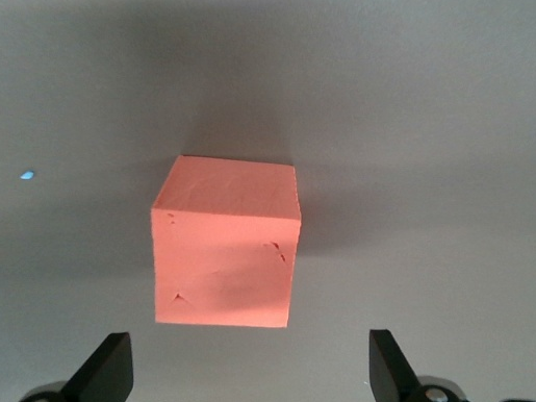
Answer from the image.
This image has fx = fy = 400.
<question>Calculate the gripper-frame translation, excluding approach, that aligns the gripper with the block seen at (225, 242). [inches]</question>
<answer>0.5 inches to the left, 1.4 inches up.</answer>
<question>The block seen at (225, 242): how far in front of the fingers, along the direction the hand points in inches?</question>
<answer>0.9 inches.</answer>
